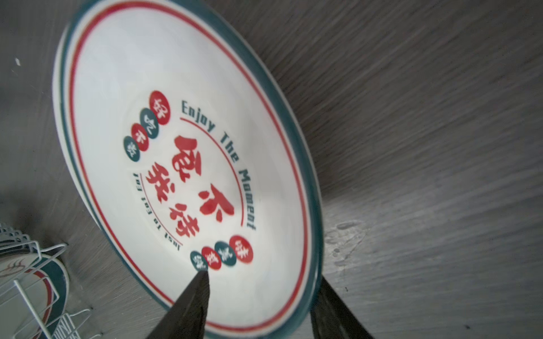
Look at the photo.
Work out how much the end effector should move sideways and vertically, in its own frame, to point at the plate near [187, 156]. Left by 5.0cm, up by 4.1cm
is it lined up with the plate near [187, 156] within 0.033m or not No
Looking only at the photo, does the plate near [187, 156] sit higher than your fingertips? Yes
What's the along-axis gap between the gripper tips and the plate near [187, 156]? 5.2cm
